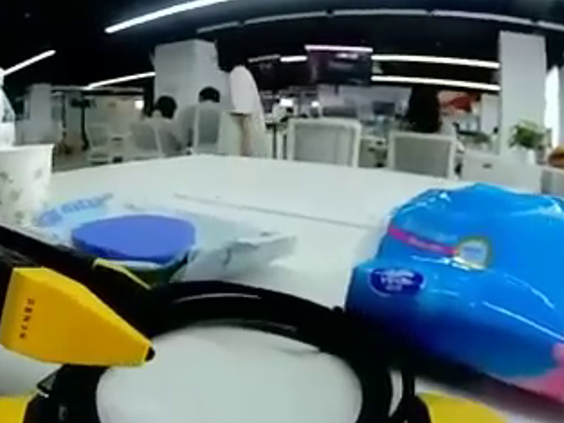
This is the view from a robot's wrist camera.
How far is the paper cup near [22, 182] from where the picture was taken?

29.8 cm

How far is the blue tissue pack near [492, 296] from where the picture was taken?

14.1 cm

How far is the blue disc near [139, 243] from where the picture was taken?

25.3 cm

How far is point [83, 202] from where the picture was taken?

33.7 cm

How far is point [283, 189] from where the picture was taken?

58.6 cm

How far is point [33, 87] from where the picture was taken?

445.2 cm

